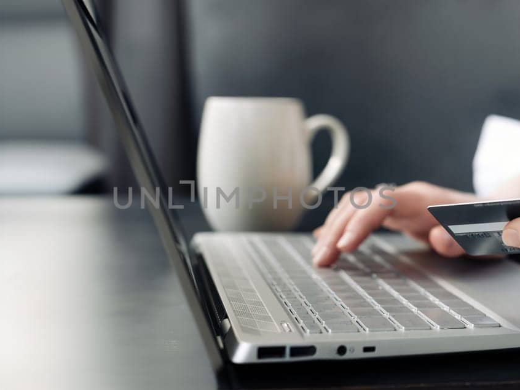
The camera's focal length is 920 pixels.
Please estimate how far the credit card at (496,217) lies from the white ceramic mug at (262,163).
Around 38.3 centimetres.
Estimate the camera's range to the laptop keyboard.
Around 54.4 centimetres.
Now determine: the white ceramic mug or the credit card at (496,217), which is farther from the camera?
The white ceramic mug.
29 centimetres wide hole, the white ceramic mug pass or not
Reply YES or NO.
YES.
